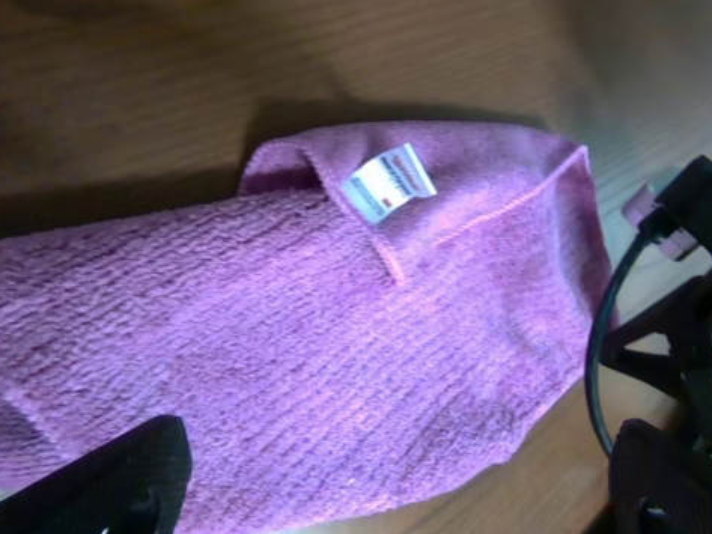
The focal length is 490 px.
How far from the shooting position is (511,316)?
10.38 inches

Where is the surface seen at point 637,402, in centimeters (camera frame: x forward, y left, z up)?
(35.9, -21.7, -10.5)

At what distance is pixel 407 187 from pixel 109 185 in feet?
0.328

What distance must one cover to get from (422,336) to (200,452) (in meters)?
0.108

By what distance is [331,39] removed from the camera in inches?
7.76

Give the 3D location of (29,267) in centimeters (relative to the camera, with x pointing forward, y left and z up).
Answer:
(13.6, 8.7, 0.0)

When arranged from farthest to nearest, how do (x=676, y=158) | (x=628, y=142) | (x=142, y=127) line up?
(x=676, y=158), (x=628, y=142), (x=142, y=127)

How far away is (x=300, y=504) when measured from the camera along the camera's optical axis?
0.629ft

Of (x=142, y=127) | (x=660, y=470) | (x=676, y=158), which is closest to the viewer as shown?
(x=660, y=470)

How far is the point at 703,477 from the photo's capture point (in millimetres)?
65

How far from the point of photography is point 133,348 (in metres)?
0.148

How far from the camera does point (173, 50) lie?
0.169 meters

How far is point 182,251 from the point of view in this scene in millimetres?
153

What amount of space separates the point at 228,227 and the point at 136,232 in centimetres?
2.7

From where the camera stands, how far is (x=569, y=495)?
0.326 meters

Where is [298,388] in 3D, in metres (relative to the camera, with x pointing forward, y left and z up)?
(0.186, 0.021, -0.046)

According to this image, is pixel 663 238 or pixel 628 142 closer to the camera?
pixel 663 238

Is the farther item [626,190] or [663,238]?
[626,190]

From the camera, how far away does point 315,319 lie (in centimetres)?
18.6

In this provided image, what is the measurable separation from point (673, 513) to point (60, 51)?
191 millimetres

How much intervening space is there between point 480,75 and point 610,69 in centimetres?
11.5

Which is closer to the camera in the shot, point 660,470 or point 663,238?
point 660,470

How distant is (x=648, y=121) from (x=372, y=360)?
0.874 feet
